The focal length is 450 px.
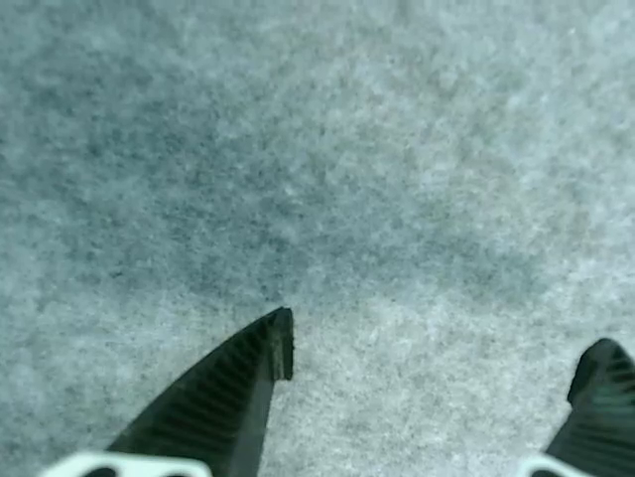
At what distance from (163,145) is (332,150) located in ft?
0.141

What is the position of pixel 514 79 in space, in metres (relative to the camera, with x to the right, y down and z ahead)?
(0.047, -0.040, 0.113)

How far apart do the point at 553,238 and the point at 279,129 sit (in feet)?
0.260

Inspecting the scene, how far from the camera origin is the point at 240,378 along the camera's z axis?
0.310 ft

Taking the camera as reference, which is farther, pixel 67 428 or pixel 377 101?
pixel 67 428

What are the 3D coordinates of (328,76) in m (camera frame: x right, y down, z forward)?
(0.000, -0.040, 0.110)

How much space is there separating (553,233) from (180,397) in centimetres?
10.2

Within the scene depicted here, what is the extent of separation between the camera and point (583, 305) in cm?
12.8

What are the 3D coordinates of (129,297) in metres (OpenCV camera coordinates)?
(-0.055, 0.016, 0.124)

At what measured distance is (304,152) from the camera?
0.114 meters

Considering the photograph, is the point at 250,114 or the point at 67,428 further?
the point at 67,428

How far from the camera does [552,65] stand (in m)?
0.112

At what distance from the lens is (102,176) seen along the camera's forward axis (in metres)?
0.115

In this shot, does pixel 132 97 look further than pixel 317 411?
No

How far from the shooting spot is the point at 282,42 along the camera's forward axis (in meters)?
0.109

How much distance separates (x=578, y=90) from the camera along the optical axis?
0.114 metres

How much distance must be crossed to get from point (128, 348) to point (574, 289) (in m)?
0.127

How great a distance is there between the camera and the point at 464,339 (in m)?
0.130

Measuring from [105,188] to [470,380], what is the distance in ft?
0.378

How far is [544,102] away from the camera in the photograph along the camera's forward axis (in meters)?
0.114
